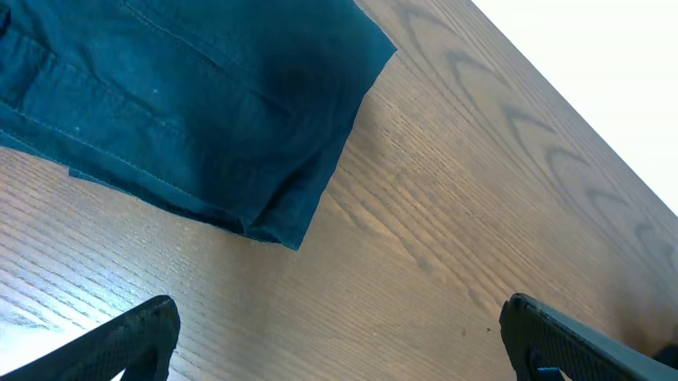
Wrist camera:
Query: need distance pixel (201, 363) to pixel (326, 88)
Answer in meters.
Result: ~0.251 meters
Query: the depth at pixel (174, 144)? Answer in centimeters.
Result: ~24.3 centimeters
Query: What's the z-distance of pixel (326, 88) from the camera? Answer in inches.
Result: ~11.9 inches
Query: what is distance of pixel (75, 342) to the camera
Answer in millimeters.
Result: ~65 millimeters
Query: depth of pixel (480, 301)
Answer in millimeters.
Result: ~408 millimeters
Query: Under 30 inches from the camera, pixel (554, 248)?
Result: yep
